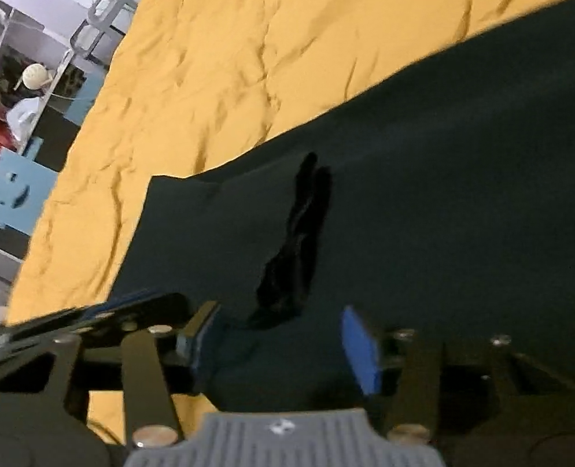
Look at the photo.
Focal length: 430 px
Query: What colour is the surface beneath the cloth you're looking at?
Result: Yellow
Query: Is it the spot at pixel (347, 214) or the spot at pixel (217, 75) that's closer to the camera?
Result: spot at pixel (347, 214)
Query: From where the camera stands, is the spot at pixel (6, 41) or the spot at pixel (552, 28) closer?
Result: spot at pixel (552, 28)
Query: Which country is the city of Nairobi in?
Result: Kenya
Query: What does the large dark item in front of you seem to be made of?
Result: Fabric
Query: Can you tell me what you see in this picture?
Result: A dark piece of cloth, possibly clothing, lies spread over a yellow surface, with parts of my gripper along the bottom and some clutter in the top left corner.
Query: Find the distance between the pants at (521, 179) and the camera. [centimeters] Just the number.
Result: 15.8
